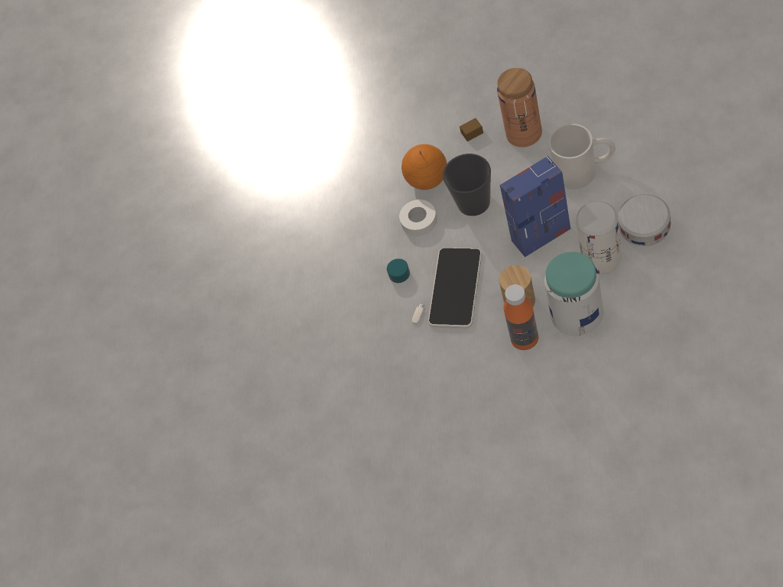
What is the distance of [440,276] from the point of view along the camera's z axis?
2.532 metres

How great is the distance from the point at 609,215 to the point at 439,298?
31.6 cm

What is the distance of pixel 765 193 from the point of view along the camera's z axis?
2510mm

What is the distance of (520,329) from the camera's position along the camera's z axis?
93.72 inches

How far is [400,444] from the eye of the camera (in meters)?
2.389

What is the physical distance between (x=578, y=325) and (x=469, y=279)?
8.59 inches

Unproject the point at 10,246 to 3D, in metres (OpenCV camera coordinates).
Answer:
(-0.691, -0.085, 2.746)

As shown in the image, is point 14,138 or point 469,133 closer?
point 469,133

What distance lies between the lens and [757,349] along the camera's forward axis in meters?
2.362

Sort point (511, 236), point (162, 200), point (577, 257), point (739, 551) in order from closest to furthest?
point (739, 551)
point (577, 257)
point (511, 236)
point (162, 200)

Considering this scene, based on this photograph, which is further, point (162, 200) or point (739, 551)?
point (162, 200)

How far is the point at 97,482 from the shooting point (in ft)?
8.050

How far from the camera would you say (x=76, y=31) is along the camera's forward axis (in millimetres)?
3003

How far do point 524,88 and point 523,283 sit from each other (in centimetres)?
34.5

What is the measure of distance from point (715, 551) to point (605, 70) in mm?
927

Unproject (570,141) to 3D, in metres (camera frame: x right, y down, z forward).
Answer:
(0.305, -0.259, 2.586)

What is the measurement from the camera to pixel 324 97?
2.795 m
